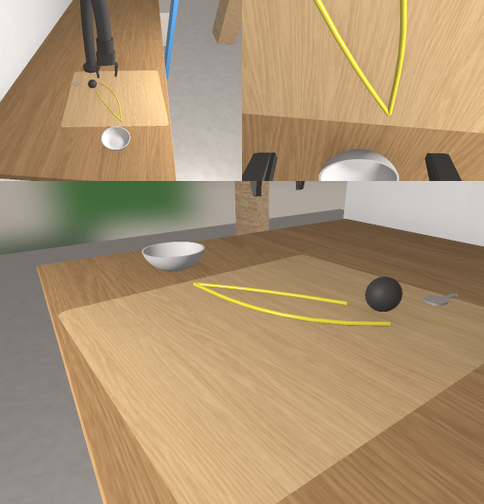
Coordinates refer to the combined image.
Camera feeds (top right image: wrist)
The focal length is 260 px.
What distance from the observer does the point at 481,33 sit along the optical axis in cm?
22.9

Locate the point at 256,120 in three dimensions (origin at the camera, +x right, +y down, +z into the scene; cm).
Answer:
(-12.6, 3.5, 30.7)

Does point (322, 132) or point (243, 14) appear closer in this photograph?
point (243, 14)

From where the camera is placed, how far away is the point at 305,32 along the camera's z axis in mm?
224

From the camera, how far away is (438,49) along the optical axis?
0.240 meters

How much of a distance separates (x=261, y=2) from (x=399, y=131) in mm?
213

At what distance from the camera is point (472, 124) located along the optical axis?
0.320 metres

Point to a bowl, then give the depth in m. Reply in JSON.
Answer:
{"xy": [358, 167], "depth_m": 0.382}

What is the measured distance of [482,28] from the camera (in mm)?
226

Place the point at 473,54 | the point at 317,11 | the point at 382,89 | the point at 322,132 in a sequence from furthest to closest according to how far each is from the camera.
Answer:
the point at 322,132 > the point at 382,89 > the point at 473,54 > the point at 317,11

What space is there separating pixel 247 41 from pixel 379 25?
0.384 feet

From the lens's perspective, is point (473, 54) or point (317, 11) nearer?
point (317, 11)

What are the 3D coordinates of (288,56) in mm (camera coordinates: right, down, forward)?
(-70, -31, 242)

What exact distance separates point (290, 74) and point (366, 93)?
82 mm

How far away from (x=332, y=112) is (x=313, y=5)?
0.131 m

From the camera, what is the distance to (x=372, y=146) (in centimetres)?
35.0

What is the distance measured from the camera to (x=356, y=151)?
0.328m

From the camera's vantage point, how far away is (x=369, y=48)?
9.35 inches
